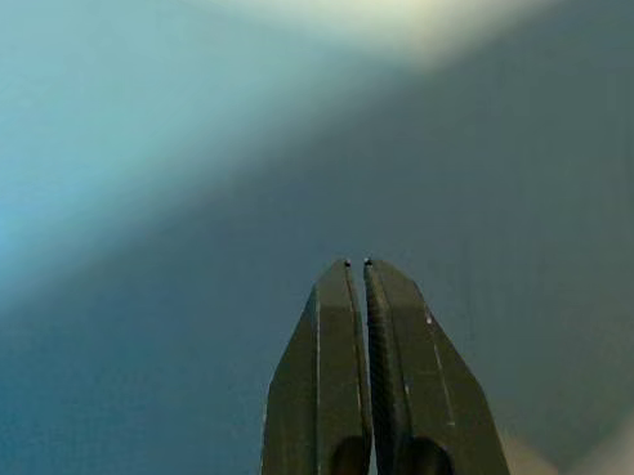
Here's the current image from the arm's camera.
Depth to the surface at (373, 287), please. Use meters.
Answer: Roughly 0.093 m
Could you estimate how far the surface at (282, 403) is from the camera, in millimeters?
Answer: Roughly 72 mm
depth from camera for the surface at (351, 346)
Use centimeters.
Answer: Roughly 8.1 cm
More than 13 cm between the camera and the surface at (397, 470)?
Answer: No
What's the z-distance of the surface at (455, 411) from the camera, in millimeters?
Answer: Roughly 72 mm
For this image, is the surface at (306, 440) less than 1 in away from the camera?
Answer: No
